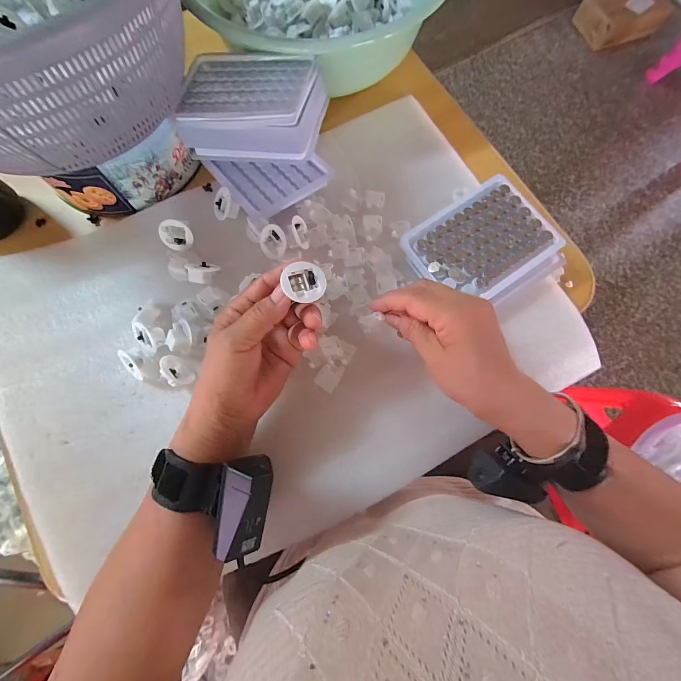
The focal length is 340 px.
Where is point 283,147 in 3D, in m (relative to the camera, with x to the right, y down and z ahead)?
(-0.055, -0.186, 0.325)

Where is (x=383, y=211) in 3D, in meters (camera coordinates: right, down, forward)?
(0.046, -0.138, 0.360)

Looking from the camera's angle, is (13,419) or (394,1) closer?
(13,419)

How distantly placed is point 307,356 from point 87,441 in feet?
0.681

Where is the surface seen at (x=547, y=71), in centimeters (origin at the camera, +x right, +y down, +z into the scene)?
(84.1, -109.1, 136.6)

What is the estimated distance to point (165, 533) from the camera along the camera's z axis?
0.789 ft

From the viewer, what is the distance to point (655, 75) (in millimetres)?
1340

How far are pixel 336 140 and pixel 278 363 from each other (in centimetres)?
27.7

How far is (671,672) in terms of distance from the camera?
14.7 cm

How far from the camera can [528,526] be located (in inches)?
8.88

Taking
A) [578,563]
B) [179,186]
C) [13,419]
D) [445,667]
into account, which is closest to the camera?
[445,667]

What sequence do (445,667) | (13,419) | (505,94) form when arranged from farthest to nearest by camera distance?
(505,94) > (13,419) > (445,667)

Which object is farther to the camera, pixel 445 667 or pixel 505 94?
pixel 505 94

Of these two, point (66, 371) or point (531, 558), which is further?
point (66, 371)

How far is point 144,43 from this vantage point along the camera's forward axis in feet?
0.772

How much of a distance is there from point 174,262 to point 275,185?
12.9cm

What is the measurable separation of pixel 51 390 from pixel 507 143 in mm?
1533

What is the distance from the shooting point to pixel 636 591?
183 mm

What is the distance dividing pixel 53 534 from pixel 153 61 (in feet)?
1.231

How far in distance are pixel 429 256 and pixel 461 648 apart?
0.925 ft

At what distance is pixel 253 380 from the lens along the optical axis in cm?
25.3

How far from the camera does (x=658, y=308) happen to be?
1.110 m

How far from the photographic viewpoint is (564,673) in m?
0.153
